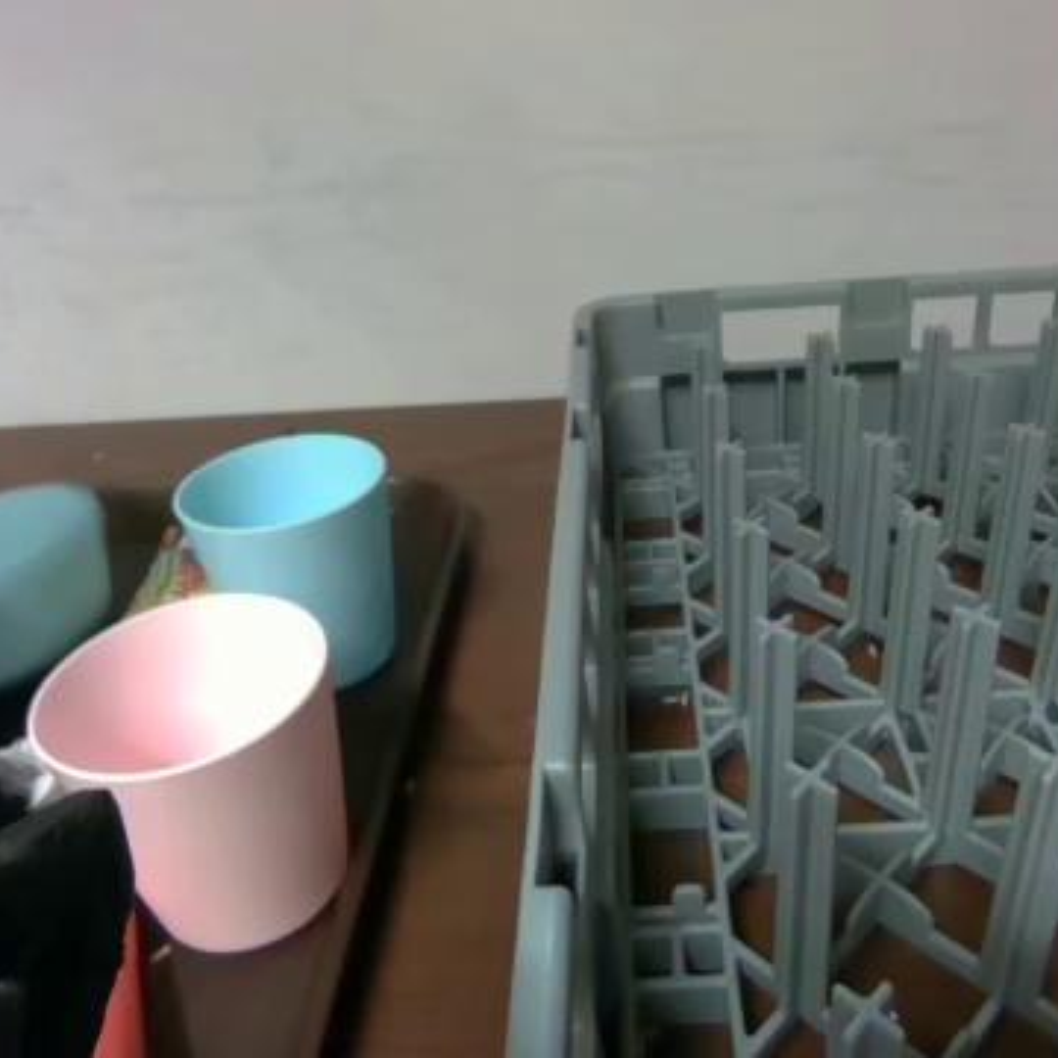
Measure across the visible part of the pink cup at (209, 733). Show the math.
True size: about 10.0 cm
Edge pixels: (130, 622), (329, 899)
Apparent size = sqrt((329 - 130)^2 + (899 - 622)^2) = 341 px
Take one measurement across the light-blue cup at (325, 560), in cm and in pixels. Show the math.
True size: about 6.6 cm
Edge pixels: (205, 569), (393, 556)
Apparent size = sqrt((393 - 205)^2 + (569 - 556)^2) = 188 px
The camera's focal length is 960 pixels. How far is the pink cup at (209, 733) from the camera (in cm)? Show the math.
Depth = focal length * true size / apparent size = 960 * 10.0 / 341 = 28.2 cm
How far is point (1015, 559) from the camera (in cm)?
36.5
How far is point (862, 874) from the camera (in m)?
0.27
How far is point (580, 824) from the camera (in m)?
0.20
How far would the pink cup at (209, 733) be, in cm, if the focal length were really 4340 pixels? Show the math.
Depth = focal length * true size / apparent size = 4340 * 10.0 / 341 = 127.3 cm
